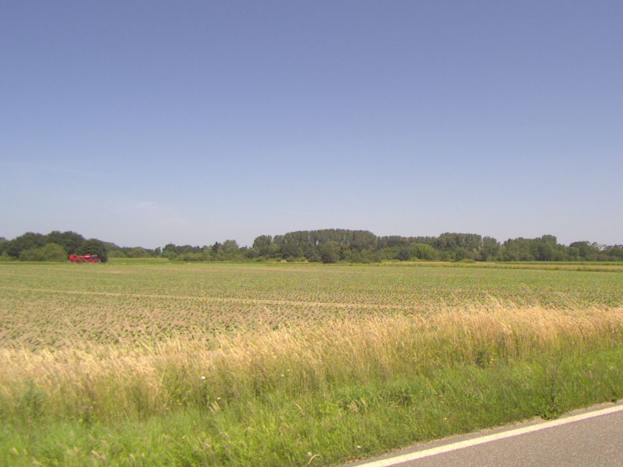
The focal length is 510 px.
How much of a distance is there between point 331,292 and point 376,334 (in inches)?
1221

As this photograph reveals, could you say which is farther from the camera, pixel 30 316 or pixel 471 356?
pixel 30 316

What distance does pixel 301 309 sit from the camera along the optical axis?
24253 mm

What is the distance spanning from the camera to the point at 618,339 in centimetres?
845

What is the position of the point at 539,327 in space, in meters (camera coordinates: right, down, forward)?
(3.66, 1.44, 7.89)

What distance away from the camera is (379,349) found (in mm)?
6700

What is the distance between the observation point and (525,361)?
6548 millimetres

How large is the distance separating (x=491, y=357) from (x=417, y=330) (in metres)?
1.34

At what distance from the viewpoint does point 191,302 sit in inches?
1174

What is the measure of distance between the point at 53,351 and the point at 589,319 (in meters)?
10.9

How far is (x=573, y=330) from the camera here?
8272 millimetres

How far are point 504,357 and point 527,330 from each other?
0.83 meters

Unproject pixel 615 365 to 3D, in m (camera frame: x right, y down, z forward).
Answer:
(3.92, 1.63, 6.26)

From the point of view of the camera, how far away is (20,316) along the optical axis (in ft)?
72.9

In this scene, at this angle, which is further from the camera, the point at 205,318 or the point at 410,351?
the point at 205,318

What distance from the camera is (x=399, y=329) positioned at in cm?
799

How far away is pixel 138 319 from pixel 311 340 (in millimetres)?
15226

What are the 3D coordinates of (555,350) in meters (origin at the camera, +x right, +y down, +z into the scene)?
(3.82, 1.75, 7.68)

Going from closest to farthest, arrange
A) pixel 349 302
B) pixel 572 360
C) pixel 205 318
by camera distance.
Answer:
pixel 572 360, pixel 205 318, pixel 349 302

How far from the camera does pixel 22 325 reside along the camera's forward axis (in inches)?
718

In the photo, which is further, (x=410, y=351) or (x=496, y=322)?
(x=496, y=322)

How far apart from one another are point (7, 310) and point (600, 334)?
2623cm

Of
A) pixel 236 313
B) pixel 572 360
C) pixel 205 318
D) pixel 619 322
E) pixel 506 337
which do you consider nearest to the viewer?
pixel 572 360
